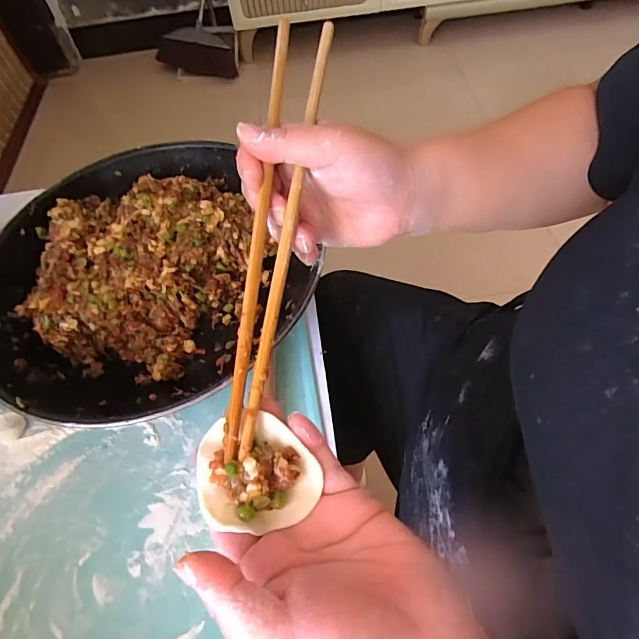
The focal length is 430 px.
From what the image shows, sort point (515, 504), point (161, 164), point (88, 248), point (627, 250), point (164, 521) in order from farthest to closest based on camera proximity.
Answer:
point (161, 164), point (88, 248), point (164, 521), point (515, 504), point (627, 250)

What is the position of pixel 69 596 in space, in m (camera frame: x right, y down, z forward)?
(-0.187, 0.208, 0.329)

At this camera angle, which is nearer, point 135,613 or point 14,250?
point 135,613

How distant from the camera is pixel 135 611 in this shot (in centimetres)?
31.9

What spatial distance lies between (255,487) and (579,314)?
6.41 inches

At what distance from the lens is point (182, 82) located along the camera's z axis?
185.9 centimetres

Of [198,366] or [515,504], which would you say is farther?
[198,366]

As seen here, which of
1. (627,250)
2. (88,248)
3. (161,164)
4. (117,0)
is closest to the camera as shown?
(627,250)

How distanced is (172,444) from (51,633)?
15.0cm

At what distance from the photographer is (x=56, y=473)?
0.38 m

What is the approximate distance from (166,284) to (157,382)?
0.302 feet

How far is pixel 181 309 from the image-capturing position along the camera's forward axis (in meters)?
0.42

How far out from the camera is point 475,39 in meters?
1.88

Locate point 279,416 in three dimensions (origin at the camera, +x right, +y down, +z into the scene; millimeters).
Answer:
(-20, 48, 217)

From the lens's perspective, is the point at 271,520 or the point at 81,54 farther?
the point at 81,54

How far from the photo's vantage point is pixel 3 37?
1.73 meters

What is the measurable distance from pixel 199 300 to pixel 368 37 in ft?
6.33

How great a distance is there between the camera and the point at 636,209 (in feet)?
0.62

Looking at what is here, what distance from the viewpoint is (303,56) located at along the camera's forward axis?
190.0 centimetres

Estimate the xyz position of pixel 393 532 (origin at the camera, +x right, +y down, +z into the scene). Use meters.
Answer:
(0.033, 0.096, 0.194)

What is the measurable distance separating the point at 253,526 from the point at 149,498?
20.5 centimetres

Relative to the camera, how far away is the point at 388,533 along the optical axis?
193 millimetres
